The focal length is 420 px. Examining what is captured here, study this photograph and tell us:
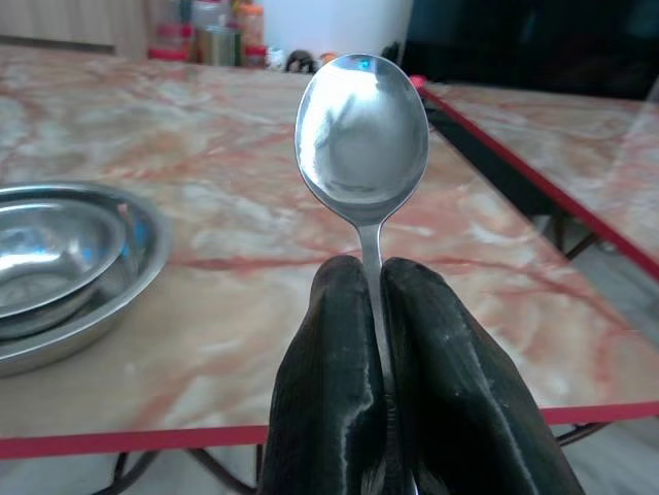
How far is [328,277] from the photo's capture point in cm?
8.4

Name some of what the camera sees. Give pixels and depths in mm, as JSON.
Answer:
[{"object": "metal spoon", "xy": [360, 139], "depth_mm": 127}]

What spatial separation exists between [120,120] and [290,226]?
349 millimetres

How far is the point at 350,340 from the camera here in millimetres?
64

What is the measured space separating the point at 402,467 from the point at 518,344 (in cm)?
25.3

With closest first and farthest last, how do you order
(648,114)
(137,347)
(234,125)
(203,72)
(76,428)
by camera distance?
(76,428), (137,347), (234,125), (203,72), (648,114)

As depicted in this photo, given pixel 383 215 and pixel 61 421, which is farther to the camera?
pixel 61 421

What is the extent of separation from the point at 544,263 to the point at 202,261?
303 millimetres

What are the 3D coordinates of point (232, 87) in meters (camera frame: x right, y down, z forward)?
(-0.189, -0.304, 0.801)

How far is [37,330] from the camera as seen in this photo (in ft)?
0.707

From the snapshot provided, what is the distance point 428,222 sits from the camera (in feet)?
1.388

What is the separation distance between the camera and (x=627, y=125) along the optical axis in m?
0.907

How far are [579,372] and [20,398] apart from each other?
1.082 feet

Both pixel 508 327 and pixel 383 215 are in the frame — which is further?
pixel 508 327

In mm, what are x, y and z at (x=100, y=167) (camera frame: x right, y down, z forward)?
(-244, -82, 440)

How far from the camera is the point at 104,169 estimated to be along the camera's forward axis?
0.439 meters

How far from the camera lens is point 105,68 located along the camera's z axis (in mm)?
814

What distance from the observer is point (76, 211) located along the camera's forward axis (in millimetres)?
287
